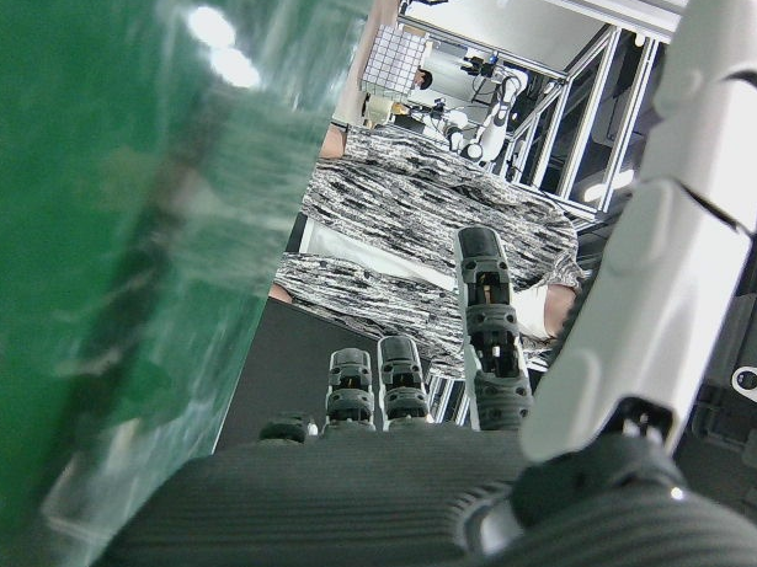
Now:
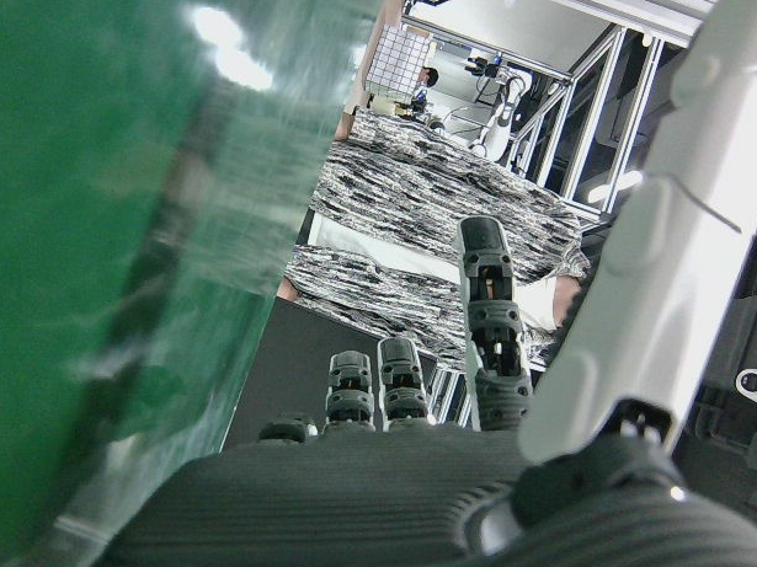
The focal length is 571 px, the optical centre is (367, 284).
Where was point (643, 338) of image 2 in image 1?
moved
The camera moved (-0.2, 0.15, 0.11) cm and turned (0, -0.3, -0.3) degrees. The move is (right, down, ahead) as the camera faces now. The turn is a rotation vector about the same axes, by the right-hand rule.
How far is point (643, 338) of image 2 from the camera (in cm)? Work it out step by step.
Match in image 1: it moved, so can't triangulate
Depth by eye ≈ 7.5 cm
